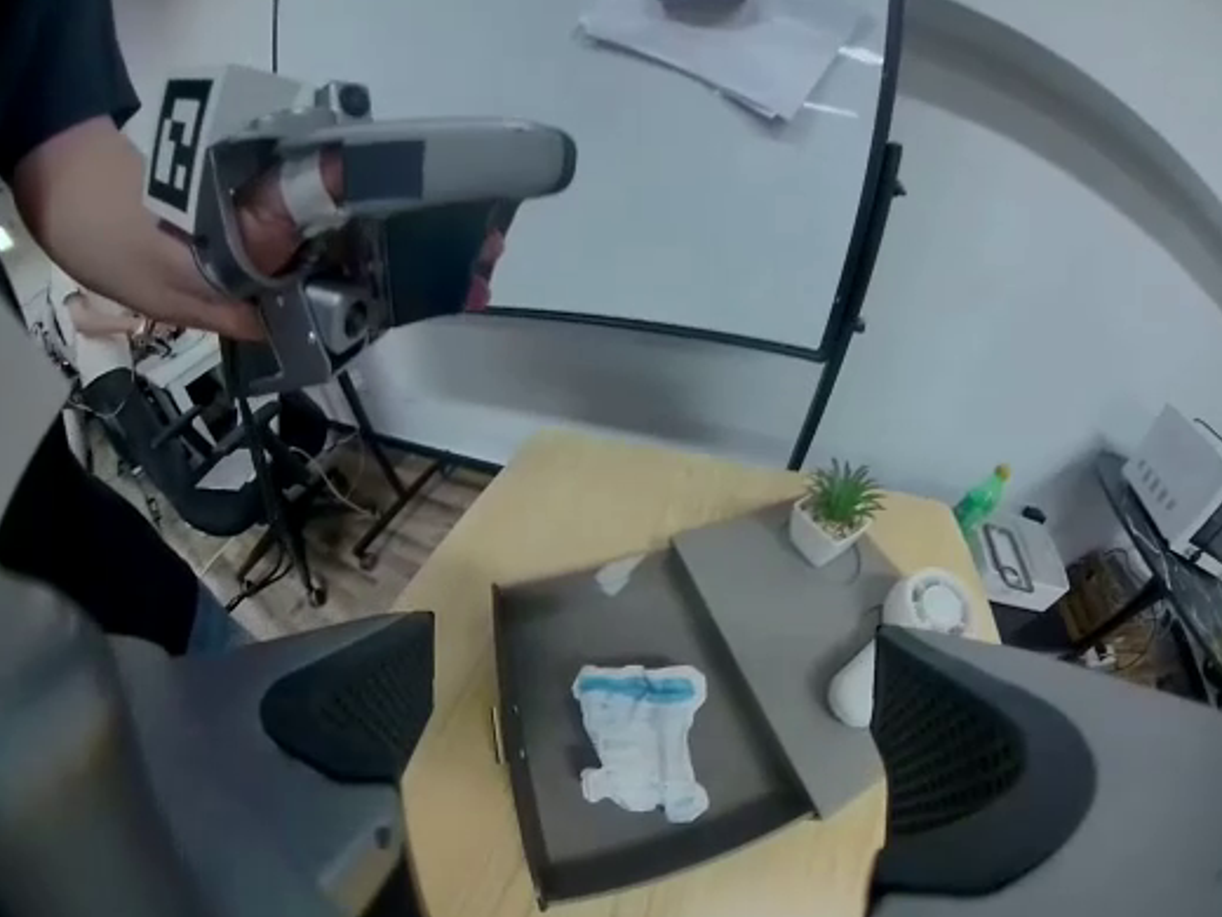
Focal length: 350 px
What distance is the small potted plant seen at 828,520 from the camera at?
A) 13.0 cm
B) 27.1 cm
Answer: B)
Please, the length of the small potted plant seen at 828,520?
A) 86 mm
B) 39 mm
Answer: A)
